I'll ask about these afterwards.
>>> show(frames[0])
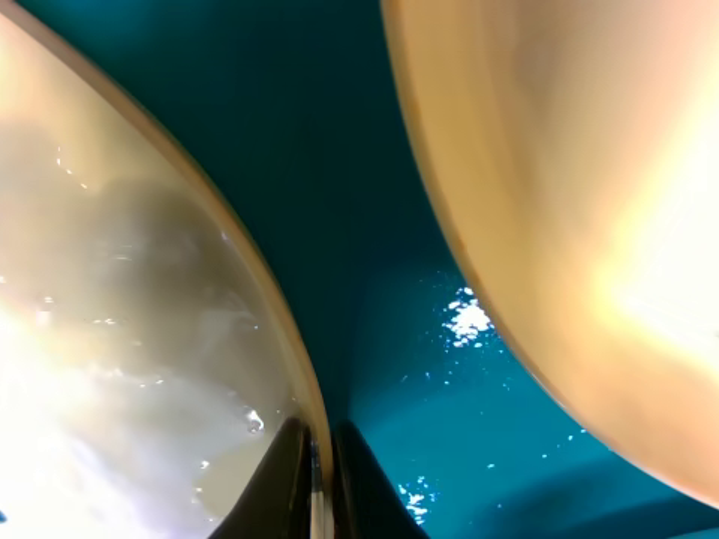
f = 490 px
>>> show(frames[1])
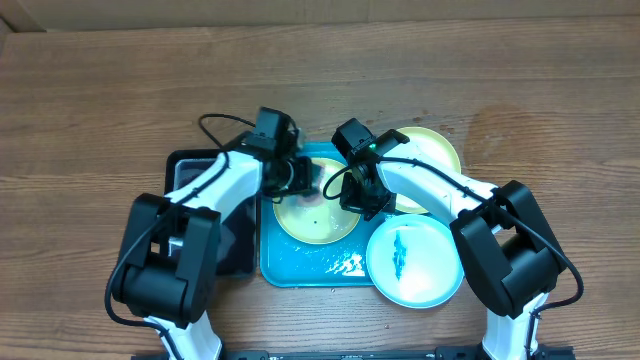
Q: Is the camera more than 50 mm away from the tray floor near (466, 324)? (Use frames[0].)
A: Yes
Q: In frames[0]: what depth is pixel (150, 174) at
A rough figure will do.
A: About 74 mm
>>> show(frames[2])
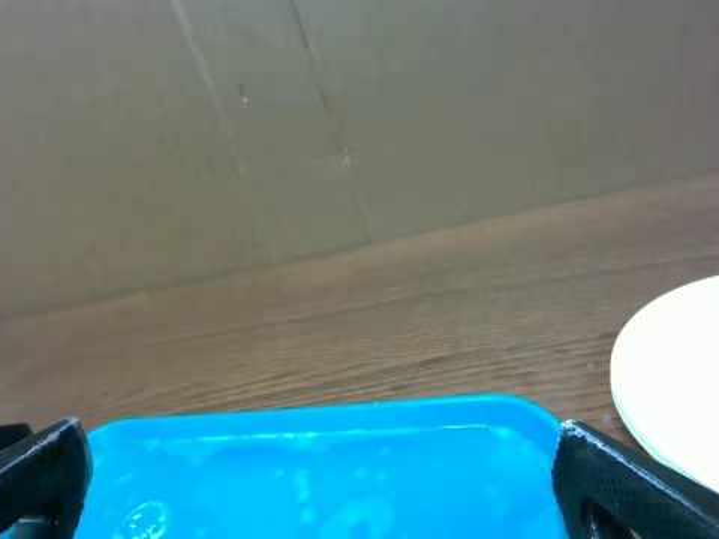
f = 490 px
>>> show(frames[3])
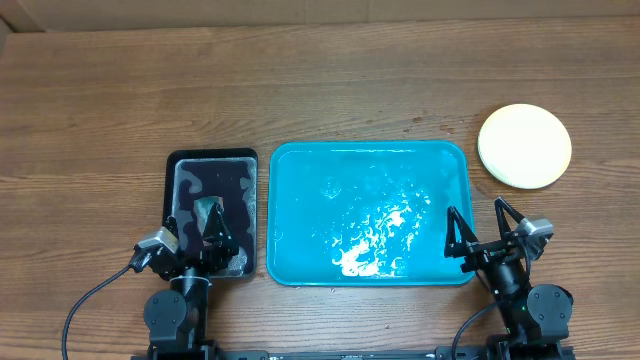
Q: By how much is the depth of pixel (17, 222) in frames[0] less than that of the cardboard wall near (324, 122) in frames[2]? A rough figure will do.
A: 514 mm
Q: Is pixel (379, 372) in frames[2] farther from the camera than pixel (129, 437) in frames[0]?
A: Yes
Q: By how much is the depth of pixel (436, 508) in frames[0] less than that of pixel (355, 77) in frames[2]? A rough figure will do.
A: 450 mm
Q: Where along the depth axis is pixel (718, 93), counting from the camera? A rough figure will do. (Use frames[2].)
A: About 507 mm
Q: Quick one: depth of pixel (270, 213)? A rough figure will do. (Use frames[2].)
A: About 666 mm
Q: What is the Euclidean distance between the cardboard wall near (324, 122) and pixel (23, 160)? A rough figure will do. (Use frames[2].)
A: About 494 mm
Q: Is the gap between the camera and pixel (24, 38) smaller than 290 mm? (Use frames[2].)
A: No
